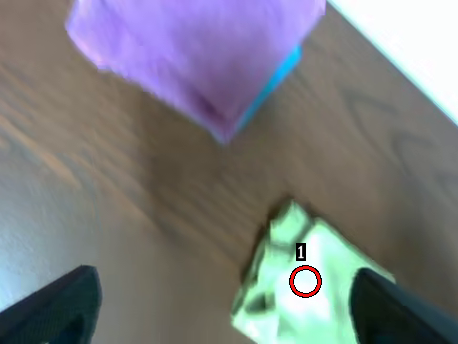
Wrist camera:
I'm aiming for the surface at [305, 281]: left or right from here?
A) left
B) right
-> B
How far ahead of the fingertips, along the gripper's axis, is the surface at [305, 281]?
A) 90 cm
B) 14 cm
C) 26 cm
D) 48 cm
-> B
